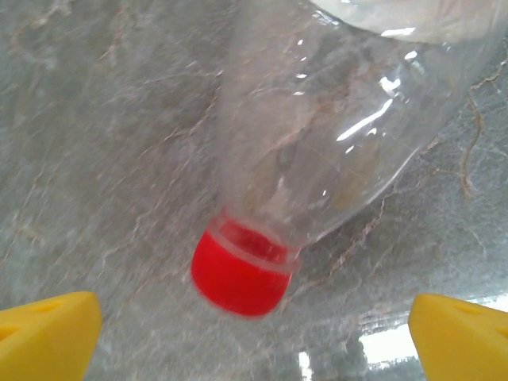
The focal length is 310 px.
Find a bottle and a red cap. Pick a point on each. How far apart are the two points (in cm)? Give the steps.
Bottle: at (330, 102), depth ≈ 12.0 cm
Red cap: at (230, 274), depth ≈ 8.7 cm
Gap across the image ≈ 6.8 cm
Depth gap = 12.0 - 8.7 = 3.3 cm
Total distance = √(gap across the image² + depth gap²) = √(6.8² + 3.3²) = 7.6 cm
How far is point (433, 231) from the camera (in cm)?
11.8
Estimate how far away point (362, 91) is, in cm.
11.7
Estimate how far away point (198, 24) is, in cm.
12.7
